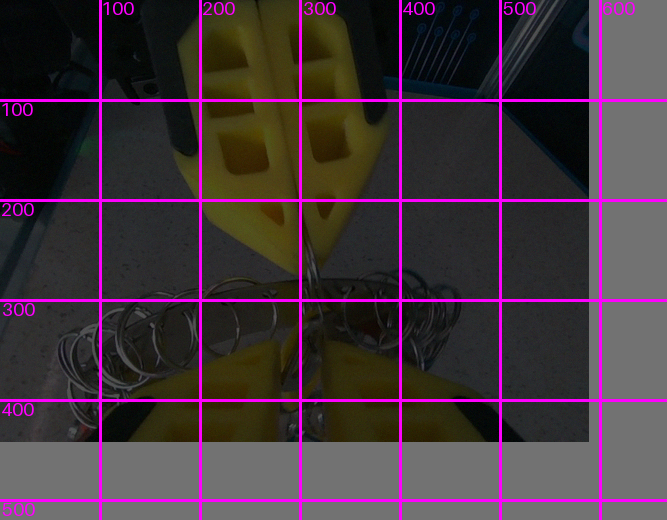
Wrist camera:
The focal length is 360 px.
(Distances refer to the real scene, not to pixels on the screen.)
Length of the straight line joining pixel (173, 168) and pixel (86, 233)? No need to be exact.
Roughly 119 millimeters
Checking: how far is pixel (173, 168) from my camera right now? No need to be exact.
Roughly 398 millimeters
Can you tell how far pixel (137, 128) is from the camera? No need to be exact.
Roughly 432 millimeters
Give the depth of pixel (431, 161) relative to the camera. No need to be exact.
Roughly 521 millimeters
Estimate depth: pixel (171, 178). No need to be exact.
Roughly 386 millimeters
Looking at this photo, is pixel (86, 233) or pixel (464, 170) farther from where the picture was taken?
Pixel (464, 170)
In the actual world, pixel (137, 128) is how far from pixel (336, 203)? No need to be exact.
Roughly 416 millimeters
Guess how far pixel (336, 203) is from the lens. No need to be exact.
Roughly 84 millimeters
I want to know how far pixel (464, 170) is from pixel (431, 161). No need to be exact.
Roughly 51 millimeters
